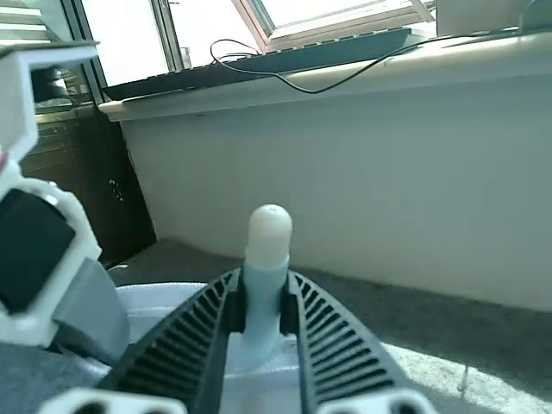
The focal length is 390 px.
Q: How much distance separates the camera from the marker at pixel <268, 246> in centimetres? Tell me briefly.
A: It's 11.3cm away.
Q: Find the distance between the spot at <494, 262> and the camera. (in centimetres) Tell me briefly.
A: Approximately 40.7cm.
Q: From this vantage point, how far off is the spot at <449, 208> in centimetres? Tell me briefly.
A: Roughly 41.1cm.
